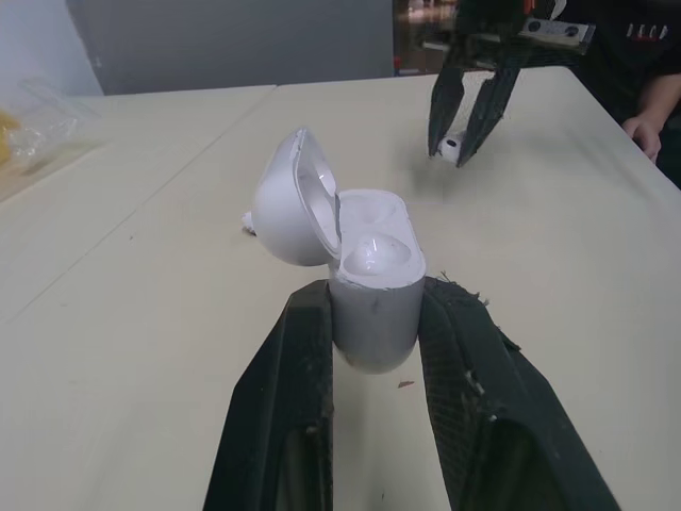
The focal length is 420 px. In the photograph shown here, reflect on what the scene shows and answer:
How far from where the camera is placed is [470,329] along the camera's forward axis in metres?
0.07

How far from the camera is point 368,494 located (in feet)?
0.46

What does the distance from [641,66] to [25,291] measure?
45.77 inches

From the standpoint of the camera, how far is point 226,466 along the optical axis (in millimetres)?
57

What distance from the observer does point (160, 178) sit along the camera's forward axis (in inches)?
15.42

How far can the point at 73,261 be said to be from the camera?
11.56 inches

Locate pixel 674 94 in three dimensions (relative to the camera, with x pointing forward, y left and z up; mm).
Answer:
(837, -682, 334)

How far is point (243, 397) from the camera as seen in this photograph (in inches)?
2.56

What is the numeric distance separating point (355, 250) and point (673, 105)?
41.42 inches

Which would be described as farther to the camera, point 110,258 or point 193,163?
point 193,163

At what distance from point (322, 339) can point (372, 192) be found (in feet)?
0.18

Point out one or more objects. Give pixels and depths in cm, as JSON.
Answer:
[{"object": "earbud case", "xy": [367, 283], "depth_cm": 8.1}]

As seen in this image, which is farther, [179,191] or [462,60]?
[179,191]

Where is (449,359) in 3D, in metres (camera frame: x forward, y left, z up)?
(0.070, -0.018, -0.017)

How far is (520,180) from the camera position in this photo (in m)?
0.31

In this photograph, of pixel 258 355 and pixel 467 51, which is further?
pixel 467 51

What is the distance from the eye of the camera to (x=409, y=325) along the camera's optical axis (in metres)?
0.09

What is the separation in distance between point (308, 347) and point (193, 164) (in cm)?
38.3
